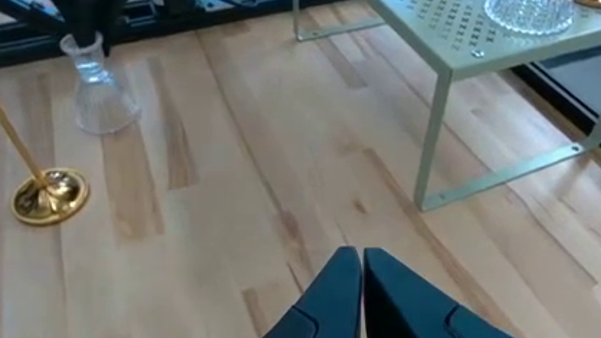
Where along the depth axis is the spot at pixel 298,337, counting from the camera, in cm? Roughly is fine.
~6cm.
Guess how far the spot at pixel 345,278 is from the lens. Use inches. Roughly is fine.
~3in.
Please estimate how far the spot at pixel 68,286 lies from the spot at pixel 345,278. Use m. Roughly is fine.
~0.36m.
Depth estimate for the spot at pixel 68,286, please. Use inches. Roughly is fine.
~15in.
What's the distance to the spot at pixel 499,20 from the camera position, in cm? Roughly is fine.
~37cm.
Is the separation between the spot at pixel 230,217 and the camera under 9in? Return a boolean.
False
